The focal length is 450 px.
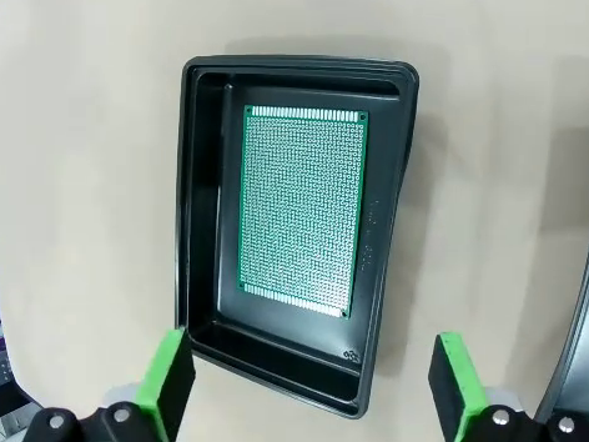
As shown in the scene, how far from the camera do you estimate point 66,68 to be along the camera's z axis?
353mm

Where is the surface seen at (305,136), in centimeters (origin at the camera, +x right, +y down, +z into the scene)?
(0.6, -4.8, 25.3)

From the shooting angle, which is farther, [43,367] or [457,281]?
[43,367]

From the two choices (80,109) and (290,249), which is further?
(80,109)

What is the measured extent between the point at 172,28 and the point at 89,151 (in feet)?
0.439

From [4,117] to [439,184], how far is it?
0.464 meters

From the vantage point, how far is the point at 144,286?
1.127 feet

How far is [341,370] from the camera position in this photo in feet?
0.863

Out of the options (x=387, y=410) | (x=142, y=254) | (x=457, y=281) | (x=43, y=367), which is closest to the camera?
(x=457, y=281)

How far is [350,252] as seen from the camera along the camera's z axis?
0.827ft

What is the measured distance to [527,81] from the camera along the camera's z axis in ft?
0.631

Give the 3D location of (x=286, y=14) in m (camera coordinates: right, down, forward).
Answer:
(-0.005, -0.123, 0.247)

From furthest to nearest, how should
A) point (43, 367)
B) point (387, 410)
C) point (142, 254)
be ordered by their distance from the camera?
point (43, 367)
point (142, 254)
point (387, 410)

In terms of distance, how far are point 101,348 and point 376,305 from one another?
11.71 inches

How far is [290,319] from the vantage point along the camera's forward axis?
28.1 cm

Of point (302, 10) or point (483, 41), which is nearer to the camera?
point (483, 41)

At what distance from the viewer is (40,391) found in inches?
19.34

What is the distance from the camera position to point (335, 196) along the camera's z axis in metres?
0.251

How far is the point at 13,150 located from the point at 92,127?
0.161 metres

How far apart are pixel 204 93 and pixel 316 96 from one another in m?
0.069

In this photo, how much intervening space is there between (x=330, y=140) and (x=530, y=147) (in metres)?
0.109

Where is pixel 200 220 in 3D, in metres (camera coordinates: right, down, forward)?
(-0.060, 0.000, 0.281)

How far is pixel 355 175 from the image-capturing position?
243 mm
